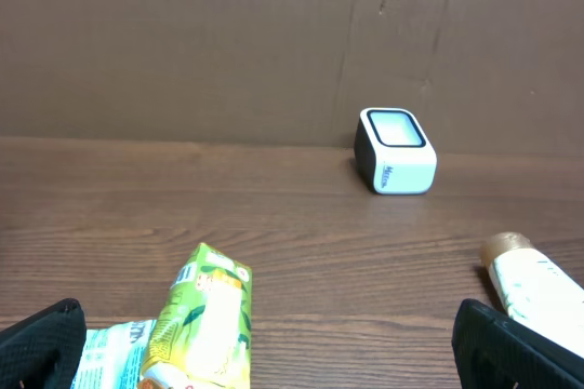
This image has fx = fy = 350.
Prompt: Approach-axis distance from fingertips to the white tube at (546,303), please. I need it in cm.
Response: 14.7 cm

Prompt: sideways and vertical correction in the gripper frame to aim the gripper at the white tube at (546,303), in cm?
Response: 23.3 cm right; 13.3 cm down

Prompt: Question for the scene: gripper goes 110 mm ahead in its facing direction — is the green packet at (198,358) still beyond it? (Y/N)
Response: N

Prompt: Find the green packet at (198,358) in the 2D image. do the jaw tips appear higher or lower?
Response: Higher

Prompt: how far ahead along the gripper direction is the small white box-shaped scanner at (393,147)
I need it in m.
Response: 0.393 m

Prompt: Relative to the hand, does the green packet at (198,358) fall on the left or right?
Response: Left

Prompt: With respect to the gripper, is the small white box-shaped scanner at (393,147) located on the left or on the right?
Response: Right

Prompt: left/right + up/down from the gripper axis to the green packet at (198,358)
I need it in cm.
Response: 4.0 cm left; 11.8 cm down

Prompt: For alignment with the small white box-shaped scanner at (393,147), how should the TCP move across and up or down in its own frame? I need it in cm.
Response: 17.9 cm right; 8.1 cm down

